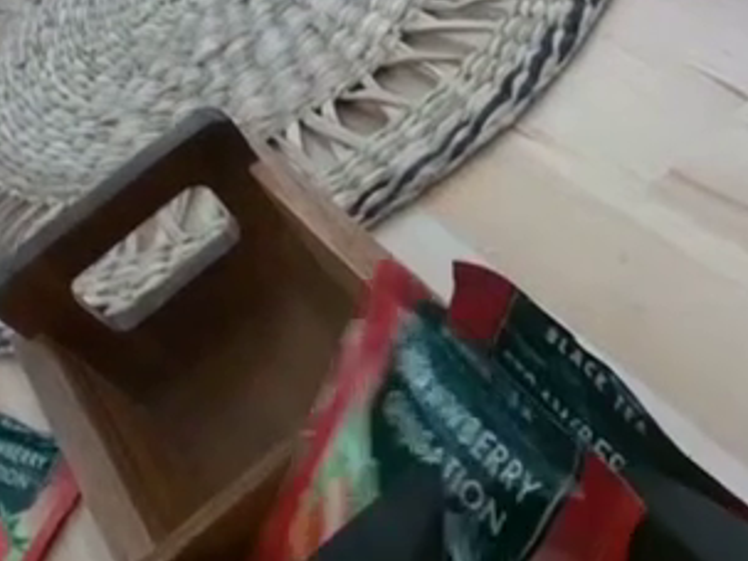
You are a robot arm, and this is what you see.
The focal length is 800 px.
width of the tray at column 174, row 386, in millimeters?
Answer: About 77 millimeters, judging by the image.
